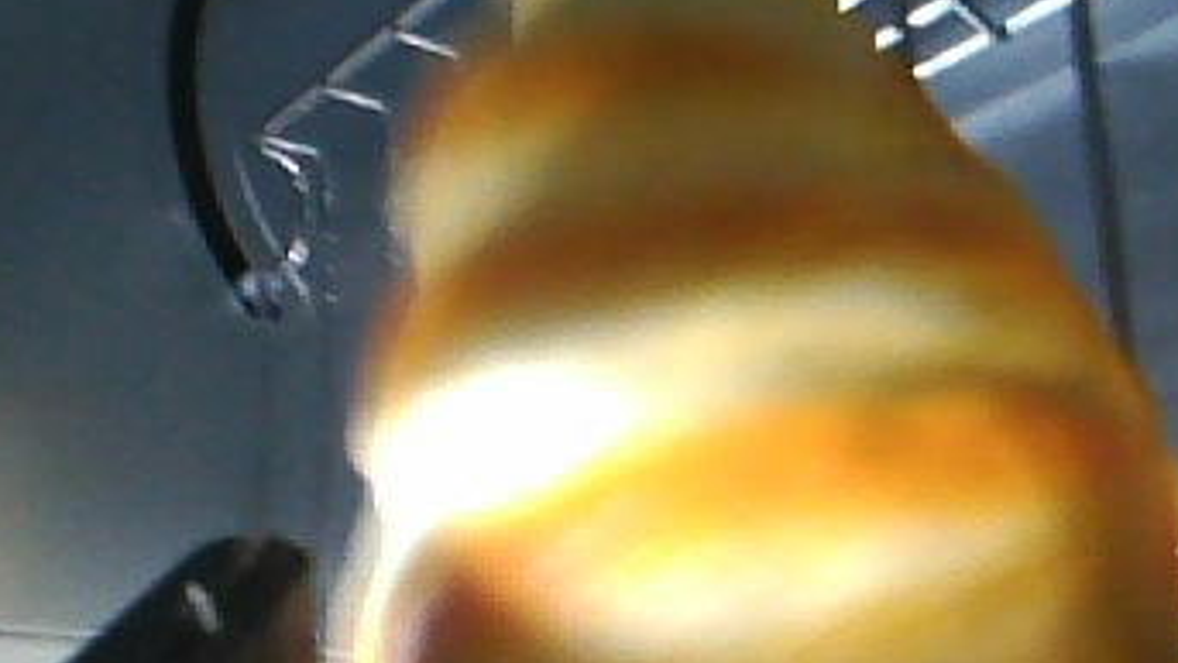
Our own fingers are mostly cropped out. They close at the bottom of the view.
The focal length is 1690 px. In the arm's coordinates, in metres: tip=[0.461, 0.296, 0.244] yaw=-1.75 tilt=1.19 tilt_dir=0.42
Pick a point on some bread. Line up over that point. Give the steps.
Bread: at (777, 630)
Where the gripper would land: (761, 651)
Gap right in the picture ≈ 0.003 m
Gap up in the picture ≈ 0.001 m
Picture right, in the arm's axes = (cos(yaw), sin(yaw)) = (cos(-1.75), sin(-1.75)) = (-0.178, -0.984)
Picture up, in the arm's axes = (-sin(yaw), cos(yaw)) = (0.984, -0.178)
Move = gap right · picture right + gap up · picture up = 0.003 · (-0.178, -0.984) + 0.001 · (0.984, -0.178) = (0.000, -0.003) m
New position = tip + move = (0.461, 0.296) + (0.000, -0.003) = (0.461, 0.293) m
Distance to move = √(0.000² + (-0.003)²) = 0.003 m
Already lined up (within 0.02 m)? 0.003 < 0.02, so yes
